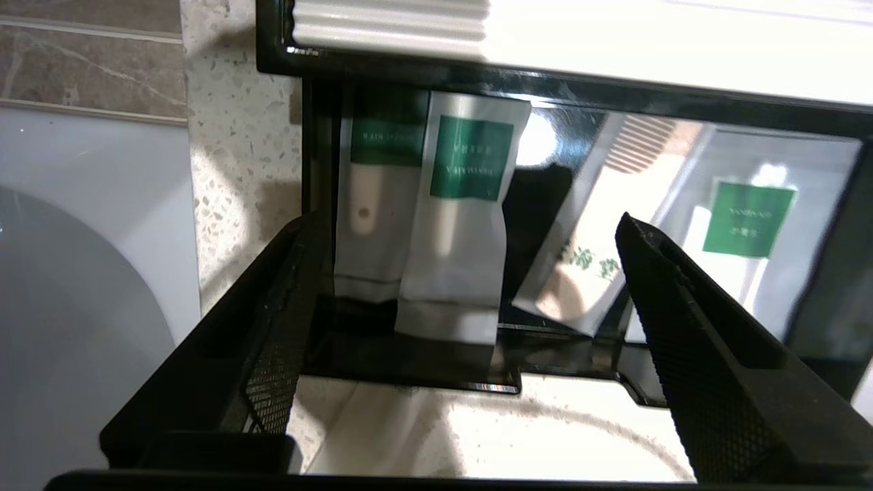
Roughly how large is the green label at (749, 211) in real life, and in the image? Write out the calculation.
Physical size: about 2.7 cm
Endpoints: (744, 256), (753, 186)
Size in pixels = sqrt((753 - 744)^2 + (256 - 186)^2) = 71 px
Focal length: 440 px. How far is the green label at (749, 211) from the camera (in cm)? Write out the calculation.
Distance = focal length * physical size / size in pixels = 440 * 2.7 / 71 = 16.7 cm
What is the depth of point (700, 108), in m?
0.115
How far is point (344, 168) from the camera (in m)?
0.165
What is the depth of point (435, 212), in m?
0.173
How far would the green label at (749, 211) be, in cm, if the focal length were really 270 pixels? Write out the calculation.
Distance = focal length * physical size / size in pixels = 270 * 2.7 / 71 = 10.3 cm
